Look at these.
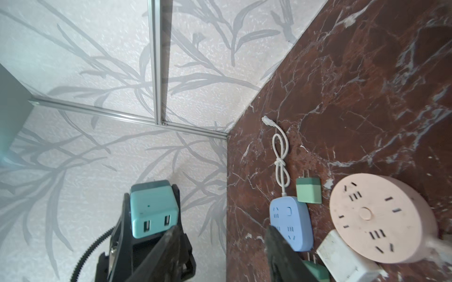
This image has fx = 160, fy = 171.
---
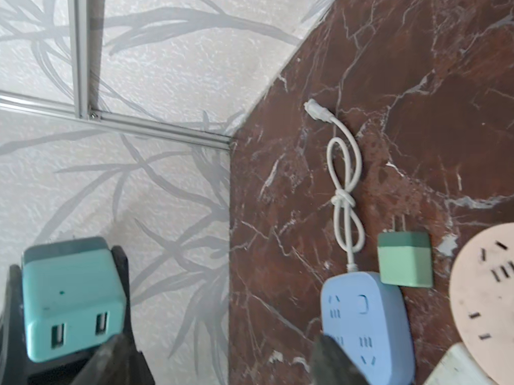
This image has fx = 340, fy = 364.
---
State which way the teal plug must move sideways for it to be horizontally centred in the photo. Right.
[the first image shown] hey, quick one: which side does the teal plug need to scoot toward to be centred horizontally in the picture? Right.
